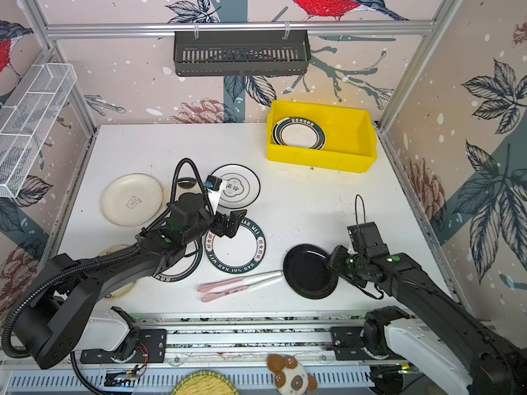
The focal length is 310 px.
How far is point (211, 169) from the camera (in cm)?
109.3
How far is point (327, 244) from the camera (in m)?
0.908
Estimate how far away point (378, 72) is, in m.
1.107
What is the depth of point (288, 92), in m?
1.194
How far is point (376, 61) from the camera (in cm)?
108.7
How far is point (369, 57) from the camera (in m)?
1.074
